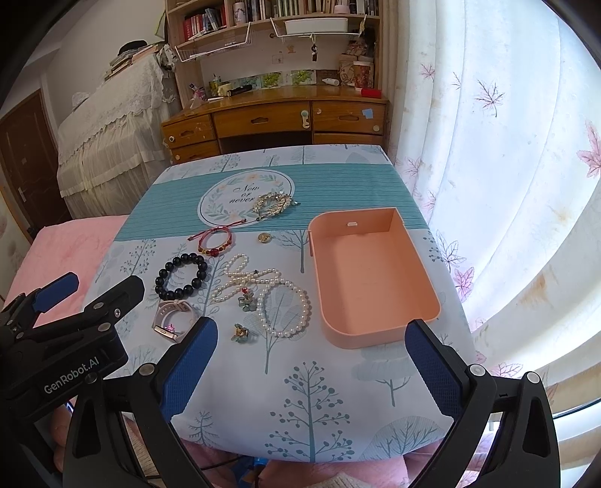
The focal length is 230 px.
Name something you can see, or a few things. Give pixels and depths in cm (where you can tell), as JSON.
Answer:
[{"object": "small gold charm", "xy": [264, 237], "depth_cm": 35.7}, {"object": "pink watch band", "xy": [172, 316]}, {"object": "black bead bracelet", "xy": [181, 275]}, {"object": "empty peach tray", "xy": [376, 340], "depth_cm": 22.6}, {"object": "red cord bracelet", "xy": [215, 240]}, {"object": "pearl necklace", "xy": [271, 297]}]

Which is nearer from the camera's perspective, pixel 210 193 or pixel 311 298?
pixel 311 298

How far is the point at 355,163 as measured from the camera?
0.513 meters

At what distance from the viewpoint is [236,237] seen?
1.204 feet

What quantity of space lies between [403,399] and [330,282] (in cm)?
17.2

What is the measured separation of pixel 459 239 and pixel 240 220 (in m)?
0.448

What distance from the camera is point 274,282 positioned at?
11.81 inches

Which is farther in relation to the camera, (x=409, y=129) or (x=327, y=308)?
(x=409, y=129)

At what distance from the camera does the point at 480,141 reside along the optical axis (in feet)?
0.914

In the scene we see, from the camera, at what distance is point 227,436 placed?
0.177 m

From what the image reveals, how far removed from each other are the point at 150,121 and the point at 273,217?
1277 millimetres

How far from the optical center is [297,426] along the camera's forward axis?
18.7cm

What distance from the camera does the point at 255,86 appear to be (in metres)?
1.212

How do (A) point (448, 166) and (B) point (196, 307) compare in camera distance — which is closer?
(B) point (196, 307)

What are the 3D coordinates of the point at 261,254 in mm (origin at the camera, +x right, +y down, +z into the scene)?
(-74, -5, 339)

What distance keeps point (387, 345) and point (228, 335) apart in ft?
0.623

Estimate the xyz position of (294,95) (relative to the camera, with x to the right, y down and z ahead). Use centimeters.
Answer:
(-7.6, -78.8, 90.7)

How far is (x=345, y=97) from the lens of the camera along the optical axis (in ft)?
2.726
